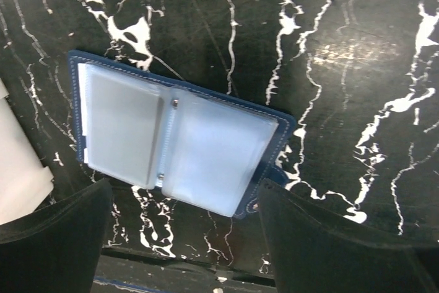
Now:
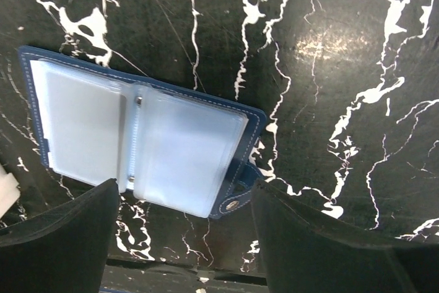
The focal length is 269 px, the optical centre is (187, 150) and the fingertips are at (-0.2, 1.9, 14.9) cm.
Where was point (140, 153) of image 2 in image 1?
[171, 152]
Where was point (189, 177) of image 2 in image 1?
[217, 177]
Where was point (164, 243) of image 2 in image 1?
[186, 240]
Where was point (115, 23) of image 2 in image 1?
[158, 32]
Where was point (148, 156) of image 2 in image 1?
[179, 155]
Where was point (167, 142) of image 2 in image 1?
[198, 143]
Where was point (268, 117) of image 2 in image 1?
[297, 122]
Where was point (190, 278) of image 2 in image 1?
[208, 277]
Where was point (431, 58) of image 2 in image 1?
out of view
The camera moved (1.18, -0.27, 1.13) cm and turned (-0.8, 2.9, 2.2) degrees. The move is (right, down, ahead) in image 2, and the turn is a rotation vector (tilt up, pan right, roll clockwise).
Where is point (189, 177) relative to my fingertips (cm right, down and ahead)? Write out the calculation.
In image 1: (217, 177)
Lens distortion: small
Without the rotation = (217, 177) rotated by (0.8, -2.9, -2.2) degrees = (204, 172)
Parallax in x = 204 - 189 = 15 px
Pixels from centre = 204 - 187 = 17 px
Depth = (focal length × move right - pixels from centre × move ahead) / parallax = (269 × 1.18 - 17 × 1.13) / 15 = (317.42 - 19.21) / 15 = 298.21 / 15 = 19.9 cm
Right of the camera = (x - centre x) × depth / focal length = (189 - 187) × 19.9 / 269 = 0.1 cm
Down from the camera = (y - centre y) × depth / focal length = (177 - 150) × 19.9 / 269 = 2.0 cm
From the fingertips = (right, down, depth) - fingertips = (0.1, 2.0, 19.9) - (-0.2, 1.9, 14.9) = (0.3, 0.1, 5.0) cm
Would the fingertips close on that exact spot? no
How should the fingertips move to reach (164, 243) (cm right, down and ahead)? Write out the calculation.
In image 1: (186, 240)
Lens distortion: small
Without the rotation = (186, 240) rotated by (0.8, -2.9, -2.2) degrees = (176, 236)
Parallax in x = 176 - 164 = 12 px
Pixels from centre = 176 - 187 = -11 px
Depth = (focal length × move right - pixels from centre × move ahead) / parallax = (269 × 1.18 - (-11) × 1.13) / 12 = (317.42 - (-12.43)) / 12 = 329.85 / 12 = 27.5 cm
Right of the camera = (x - centre x) × depth / focal length = (164 - 187) × 27.5 / 269 = -2.4 cm
Down from the camera = (y - centre y) × depth / focal length = (243 - 150) × 27.5 / 269 = 9.5 cm
From the fingertips = (right, down, depth) - fingertips = (-2.4, 9.5, 27.5) - (-0.2, 1.9, 14.9) = (-2.2, 7.6, 12.6) cm
Would the fingertips close on that exact spot? no
